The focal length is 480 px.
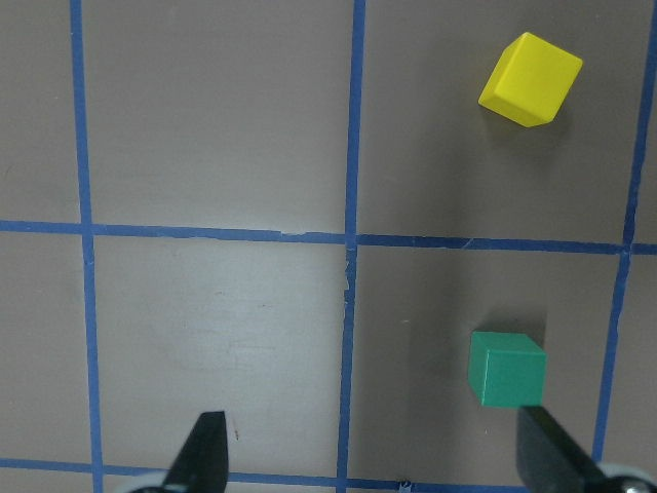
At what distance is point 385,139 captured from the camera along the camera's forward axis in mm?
410

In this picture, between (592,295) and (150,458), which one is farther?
(150,458)

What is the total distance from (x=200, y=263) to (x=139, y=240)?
0.194 feet

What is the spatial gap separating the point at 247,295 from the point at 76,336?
16.9cm

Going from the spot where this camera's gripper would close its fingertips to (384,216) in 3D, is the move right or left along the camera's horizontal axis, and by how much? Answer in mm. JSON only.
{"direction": "right", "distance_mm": 35}

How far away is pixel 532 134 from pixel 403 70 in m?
0.122

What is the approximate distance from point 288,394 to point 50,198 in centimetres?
28.1

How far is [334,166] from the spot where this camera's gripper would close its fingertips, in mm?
286

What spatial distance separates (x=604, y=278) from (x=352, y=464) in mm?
289

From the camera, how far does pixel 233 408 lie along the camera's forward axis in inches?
17.88

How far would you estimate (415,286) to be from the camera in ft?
1.409

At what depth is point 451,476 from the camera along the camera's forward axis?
457 mm

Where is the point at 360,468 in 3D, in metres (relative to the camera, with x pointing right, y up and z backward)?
(0.029, -0.213, -0.459)

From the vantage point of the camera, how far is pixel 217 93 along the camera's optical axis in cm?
40.9

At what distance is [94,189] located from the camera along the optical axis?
1.396ft

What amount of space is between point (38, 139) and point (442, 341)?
0.405 meters

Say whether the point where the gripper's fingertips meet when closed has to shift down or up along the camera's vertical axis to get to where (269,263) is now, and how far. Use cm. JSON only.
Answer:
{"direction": "up", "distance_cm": 4.4}

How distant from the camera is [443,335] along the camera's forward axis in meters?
0.436

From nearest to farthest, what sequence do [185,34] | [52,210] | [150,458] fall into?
1. [185,34]
2. [52,210]
3. [150,458]

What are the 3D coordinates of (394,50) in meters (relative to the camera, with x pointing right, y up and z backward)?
(0.053, 0.165, -0.399)

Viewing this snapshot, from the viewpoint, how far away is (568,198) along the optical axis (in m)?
0.413

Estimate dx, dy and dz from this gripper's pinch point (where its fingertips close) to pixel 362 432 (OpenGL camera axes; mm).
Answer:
(18, -118, -293)

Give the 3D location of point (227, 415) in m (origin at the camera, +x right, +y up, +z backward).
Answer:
(-0.099, -0.160, -0.455)

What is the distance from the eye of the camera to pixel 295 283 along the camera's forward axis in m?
0.433

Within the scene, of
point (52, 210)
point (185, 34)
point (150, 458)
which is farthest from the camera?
point (150, 458)

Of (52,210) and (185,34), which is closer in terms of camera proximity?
(185,34)

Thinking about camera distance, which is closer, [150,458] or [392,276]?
[392,276]
